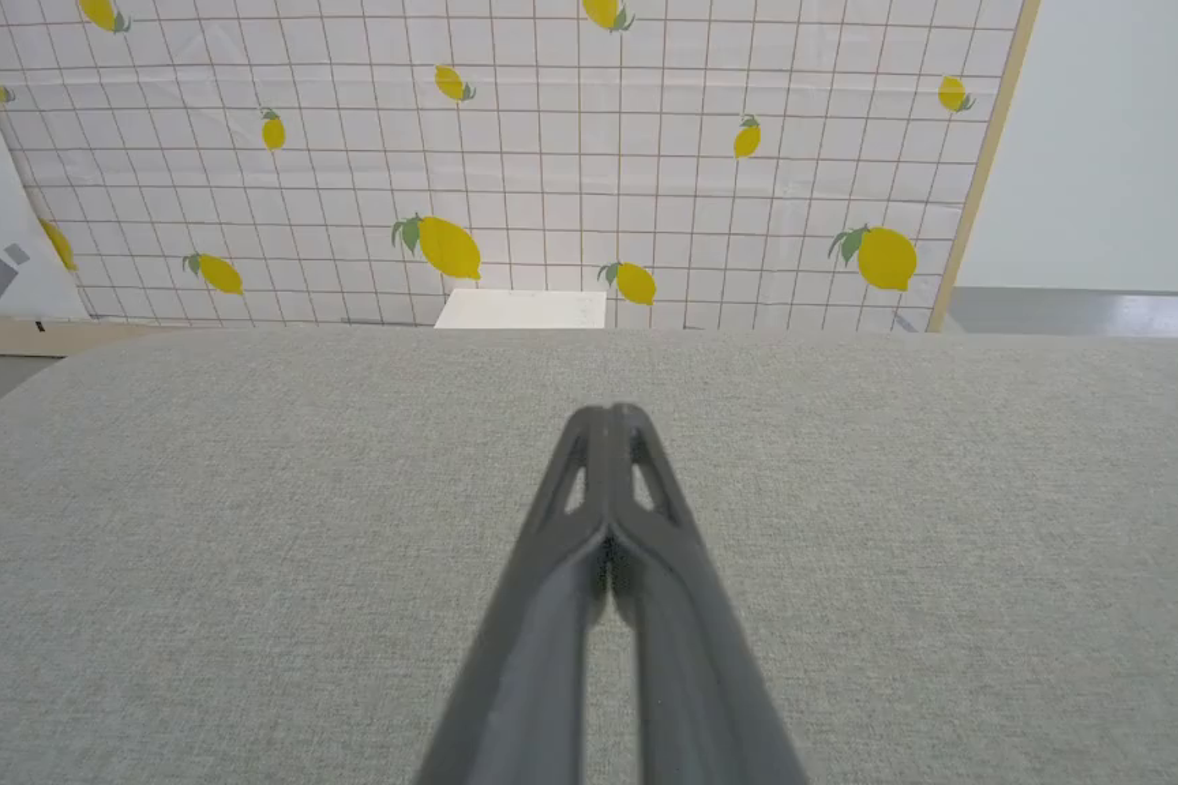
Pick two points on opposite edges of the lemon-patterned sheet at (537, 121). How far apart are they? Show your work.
Actual size ≈ 126.0 cm
Edges: (2, 121), (990, 121)
Size in pixels = 990 - 2 = 988 px
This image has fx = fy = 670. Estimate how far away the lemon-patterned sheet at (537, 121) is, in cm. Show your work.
Depth = focal length · actual size / size in pixels = 670 · 126.0 / 988 = 85.4 cm
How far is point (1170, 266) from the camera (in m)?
1.075
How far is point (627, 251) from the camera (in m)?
0.921
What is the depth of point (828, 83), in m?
0.788
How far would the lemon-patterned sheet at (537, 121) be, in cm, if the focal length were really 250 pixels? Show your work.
Depth = focal length · actual size / size in pixels = 250 · 126.0 / 988 = 31.9 cm
